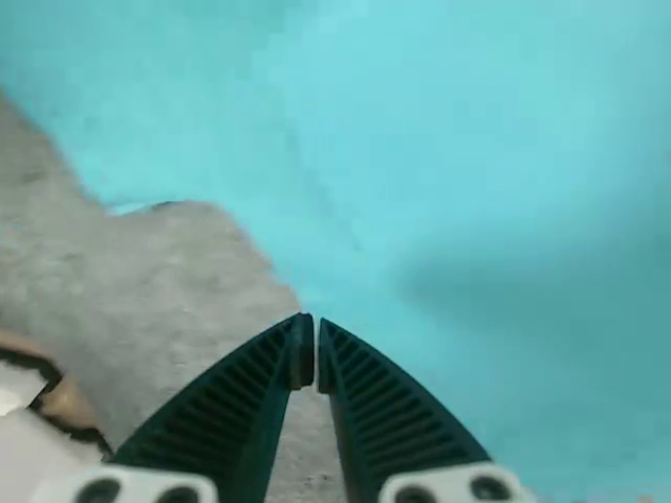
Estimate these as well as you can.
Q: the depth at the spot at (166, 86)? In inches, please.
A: 6.2 inches
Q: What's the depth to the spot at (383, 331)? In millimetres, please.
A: 200 millimetres
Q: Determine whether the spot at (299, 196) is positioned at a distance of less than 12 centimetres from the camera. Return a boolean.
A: false
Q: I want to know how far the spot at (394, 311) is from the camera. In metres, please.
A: 0.194 metres
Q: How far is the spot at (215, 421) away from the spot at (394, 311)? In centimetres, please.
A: 11.5 centimetres
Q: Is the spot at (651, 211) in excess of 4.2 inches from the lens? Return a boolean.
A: true
